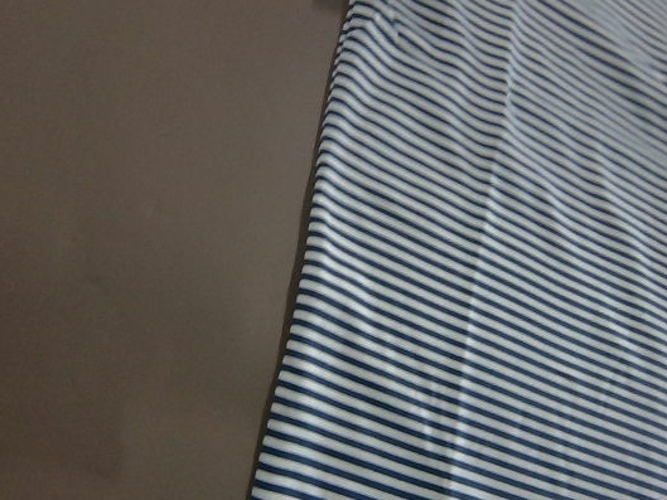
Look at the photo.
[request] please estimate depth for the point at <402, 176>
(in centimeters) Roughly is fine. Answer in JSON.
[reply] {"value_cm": 29}
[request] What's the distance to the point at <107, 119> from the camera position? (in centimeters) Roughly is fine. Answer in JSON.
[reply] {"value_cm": 23}
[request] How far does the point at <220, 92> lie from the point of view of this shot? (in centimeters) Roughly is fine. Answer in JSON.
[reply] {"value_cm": 25}
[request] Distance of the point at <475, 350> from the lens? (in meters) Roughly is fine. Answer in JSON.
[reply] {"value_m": 0.29}
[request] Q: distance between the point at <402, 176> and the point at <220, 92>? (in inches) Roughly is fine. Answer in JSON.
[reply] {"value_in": 4}
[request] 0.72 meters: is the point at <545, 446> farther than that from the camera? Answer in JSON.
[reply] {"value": false}
